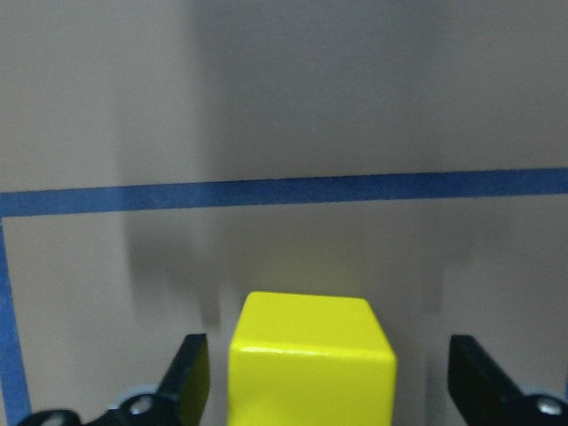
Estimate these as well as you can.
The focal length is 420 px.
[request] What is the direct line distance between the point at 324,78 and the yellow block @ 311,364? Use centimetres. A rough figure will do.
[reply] 11 cm.
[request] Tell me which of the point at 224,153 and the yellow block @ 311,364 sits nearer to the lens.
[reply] The yellow block @ 311,364.
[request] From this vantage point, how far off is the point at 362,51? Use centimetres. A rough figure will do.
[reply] 16 cm.
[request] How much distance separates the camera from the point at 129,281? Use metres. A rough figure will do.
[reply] 0.18 m.
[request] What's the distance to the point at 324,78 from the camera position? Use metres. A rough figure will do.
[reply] 0.16 m.
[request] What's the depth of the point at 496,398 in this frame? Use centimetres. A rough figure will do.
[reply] 10 cm.
